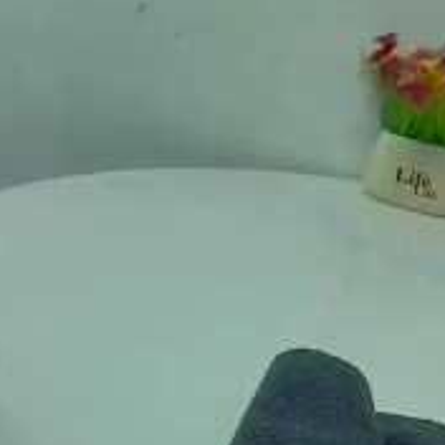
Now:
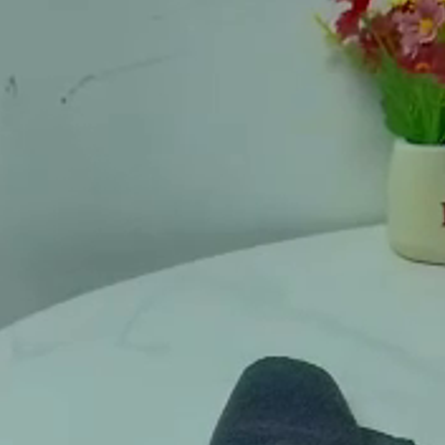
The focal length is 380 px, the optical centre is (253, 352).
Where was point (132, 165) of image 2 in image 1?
[212, 95]
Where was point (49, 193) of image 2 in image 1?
[140, 93]
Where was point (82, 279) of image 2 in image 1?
[140, 163]
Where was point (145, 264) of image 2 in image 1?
[195, 164]
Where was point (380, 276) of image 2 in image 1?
[353, 200]
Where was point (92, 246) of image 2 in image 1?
[159, 141]
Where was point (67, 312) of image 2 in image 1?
[141, 174]
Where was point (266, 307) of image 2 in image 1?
[286, 196]
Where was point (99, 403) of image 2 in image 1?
[186, 211]
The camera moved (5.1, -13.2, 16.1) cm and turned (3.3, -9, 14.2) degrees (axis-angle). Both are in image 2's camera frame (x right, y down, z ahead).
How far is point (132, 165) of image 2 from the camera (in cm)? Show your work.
In image 1: (212, 95)
Lens distortion: too large to triangulate
Estimated depth: about 32.9 cm
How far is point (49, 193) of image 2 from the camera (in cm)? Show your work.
In image 1: (140, 93)
Lens distortion: too large to triangulate
Estimated depth: about 36.3 cm
